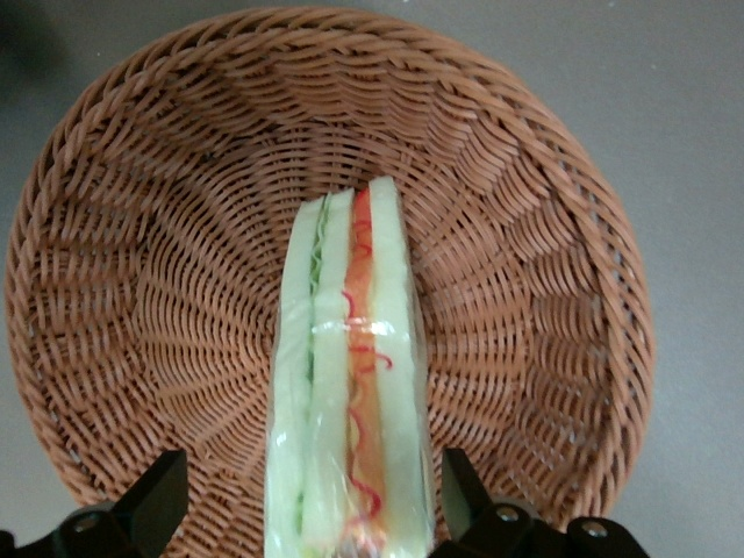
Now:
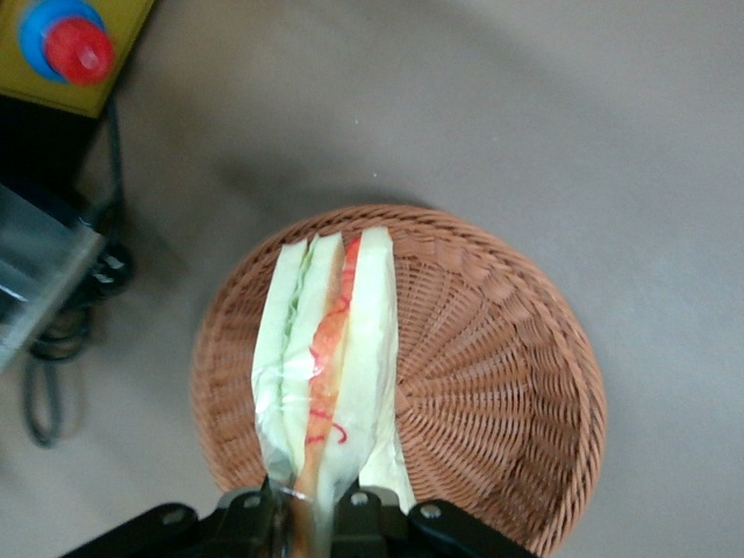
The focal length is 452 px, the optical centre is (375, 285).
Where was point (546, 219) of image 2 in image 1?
[634, 159]
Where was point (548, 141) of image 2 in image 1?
[687, 37]
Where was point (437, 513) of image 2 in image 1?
on the gripper
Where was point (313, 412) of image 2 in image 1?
moved
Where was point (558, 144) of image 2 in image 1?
[700, 48]
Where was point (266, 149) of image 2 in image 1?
out of view
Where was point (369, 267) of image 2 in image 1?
moved
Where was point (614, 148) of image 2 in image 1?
out of view
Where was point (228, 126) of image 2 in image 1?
out of view
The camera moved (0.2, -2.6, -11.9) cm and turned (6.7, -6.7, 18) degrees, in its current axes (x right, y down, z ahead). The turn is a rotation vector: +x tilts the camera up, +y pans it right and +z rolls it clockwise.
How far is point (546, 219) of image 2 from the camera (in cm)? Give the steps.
In image 1: (634, 159)
Lens distortion: small
Corrected for the turn = (634, 159) rotated by (-6.7, 6.7, -18) degrees = (650, 123)
Disparity in x = 650 - 546 = 104 px
Pixels from centre = 650 - 375 = 275 px
Depth = (focal length × move right - pixels from centre × move ahead) / disparity = (452 × 0.2 - 275 × (-11.9)) / 104 = (90.4 - (-3272.5)) / 104 = 3362.9 / 104 = 32.3 cm
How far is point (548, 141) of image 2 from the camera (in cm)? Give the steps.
In image 1: (687, 37)
Lens distortion: small
Corrected for the turn = (687, 37) rotated by (-6.7, 6.7, -18) degrees = (657, -6)
Disparity in y = -6 - 141 = -147 px
Pixels from centre = -6 - 285 = -291 px
Depth = (focal length × move down - pixels from centre × move ahead) / disparity = (452 × (-2.6) - (-291) × (-11.9)) / (-147) = (-1175.2 - 3462.9) / (-147) = -4638.1 / (-147) = 31.6 cm
